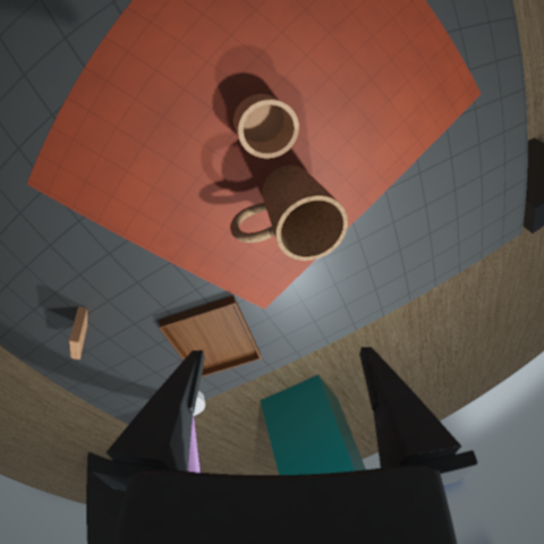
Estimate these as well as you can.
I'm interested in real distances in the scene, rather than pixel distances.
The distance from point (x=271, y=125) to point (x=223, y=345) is 14 in.
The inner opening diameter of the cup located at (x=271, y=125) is 2 in.
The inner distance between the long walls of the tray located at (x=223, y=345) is 4 in.
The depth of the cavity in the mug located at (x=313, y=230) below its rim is 3 in.
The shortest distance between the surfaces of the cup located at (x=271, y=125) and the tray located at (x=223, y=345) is 8 in.
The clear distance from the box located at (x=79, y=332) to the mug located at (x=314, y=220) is 10 in.
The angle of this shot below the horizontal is 49 degrees.
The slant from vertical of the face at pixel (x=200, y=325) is 90 degrees.
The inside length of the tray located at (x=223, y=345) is 5 in.
